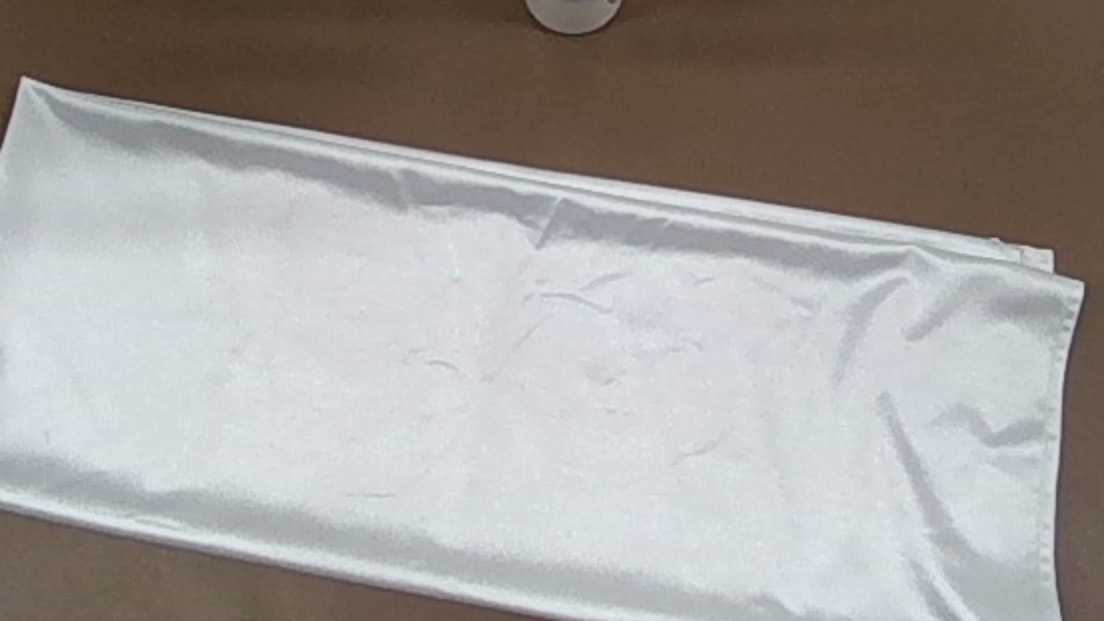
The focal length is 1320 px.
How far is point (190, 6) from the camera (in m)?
1.172
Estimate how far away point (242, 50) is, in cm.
115.4
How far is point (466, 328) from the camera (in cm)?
105.8
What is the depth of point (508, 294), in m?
1.065
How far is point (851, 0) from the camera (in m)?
1.155
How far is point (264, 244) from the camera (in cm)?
108.8
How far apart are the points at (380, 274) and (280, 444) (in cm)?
15.4
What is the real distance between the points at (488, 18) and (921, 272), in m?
0.422
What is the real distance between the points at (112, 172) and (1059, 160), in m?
0.795
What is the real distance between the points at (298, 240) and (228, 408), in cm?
14.5
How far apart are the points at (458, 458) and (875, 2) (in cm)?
52.9
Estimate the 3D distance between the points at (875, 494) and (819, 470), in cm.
4.4
